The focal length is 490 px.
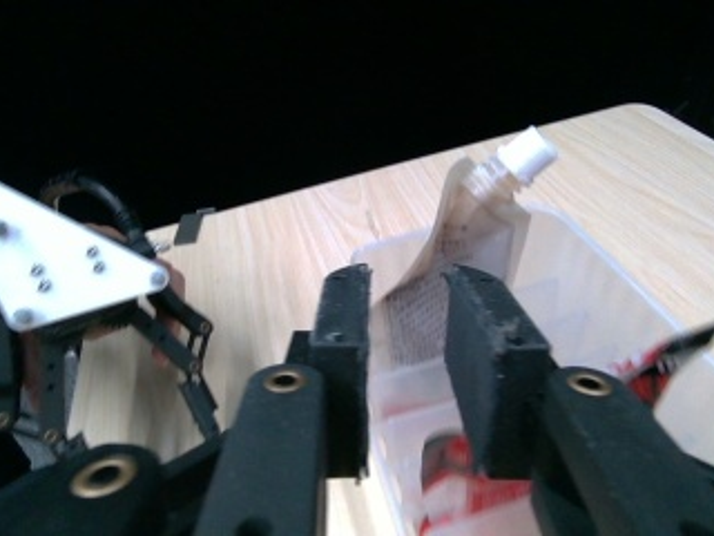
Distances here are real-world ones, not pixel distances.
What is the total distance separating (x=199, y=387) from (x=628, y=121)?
0.512 m

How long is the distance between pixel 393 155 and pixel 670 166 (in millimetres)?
694

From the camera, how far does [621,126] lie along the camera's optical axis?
0.517 metres

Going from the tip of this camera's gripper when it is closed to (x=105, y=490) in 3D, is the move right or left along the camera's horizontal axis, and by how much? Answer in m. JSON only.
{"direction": "left", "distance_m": 0.038}

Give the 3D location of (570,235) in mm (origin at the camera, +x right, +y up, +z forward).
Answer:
(120, 18, 272)

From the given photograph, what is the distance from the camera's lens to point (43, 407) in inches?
9.24

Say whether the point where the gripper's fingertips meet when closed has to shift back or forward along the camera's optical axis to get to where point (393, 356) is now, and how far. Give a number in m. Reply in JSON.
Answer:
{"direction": "forward", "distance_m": 0.134}

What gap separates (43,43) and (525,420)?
1025 mm

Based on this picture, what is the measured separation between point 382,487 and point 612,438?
0.236 meters

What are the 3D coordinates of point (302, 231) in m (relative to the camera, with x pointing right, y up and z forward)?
(-0.050, 0.034, 0.449)

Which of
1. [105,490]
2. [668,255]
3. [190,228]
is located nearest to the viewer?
[105,490]

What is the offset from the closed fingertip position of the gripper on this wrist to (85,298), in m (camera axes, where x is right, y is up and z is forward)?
(-0.125, -0.006, 0.094)

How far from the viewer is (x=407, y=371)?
0.251 metres

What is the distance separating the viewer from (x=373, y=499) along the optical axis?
0.872 feet

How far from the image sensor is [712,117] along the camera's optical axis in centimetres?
122.2

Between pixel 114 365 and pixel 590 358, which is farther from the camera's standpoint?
pixel 114 365

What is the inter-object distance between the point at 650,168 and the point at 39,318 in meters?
0.498

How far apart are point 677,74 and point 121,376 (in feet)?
4.519

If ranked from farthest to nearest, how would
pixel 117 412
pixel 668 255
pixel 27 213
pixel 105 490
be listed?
pixel 668 255 → pixel 117 412 → pixel 27 213 → pixel 105 490

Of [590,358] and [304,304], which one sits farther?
[304,304]

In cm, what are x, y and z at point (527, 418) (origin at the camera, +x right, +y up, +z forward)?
(2.7, -2.3, 7.5)

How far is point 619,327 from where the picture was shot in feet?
0.813

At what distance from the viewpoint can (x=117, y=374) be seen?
35.5 centimetres

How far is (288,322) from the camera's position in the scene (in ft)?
1.210

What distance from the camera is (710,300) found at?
1.104ft

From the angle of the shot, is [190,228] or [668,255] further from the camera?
[190,228]

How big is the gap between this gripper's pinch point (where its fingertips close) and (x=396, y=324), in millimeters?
122
